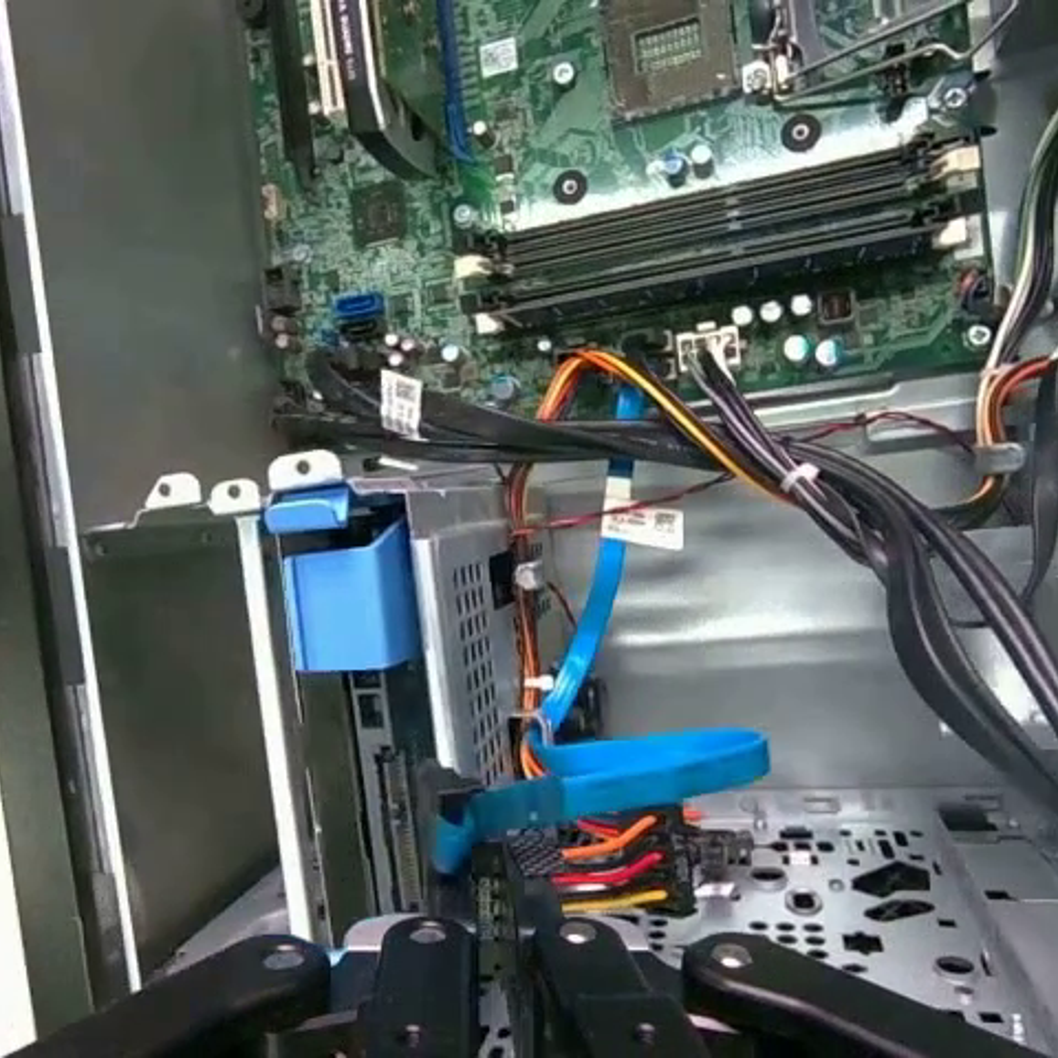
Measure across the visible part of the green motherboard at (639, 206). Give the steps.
Physical size ≈ 24.4 cm
Endpoints: (263, 206), (981, 206)
Size in pixels = 981 - 263 = 718 px
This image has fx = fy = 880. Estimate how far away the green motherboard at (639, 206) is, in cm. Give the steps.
Depth = focal length · physical size / size in pixels = 880 · 24.4 / 718 = 29.9 cm
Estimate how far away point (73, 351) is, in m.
0.210
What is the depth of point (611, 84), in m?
0.296
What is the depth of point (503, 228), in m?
0.313
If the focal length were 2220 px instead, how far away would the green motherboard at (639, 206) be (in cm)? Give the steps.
Depth = focal length · physical size / size in pixels = 2220 · 24.4 / 718 = 75.4 cm
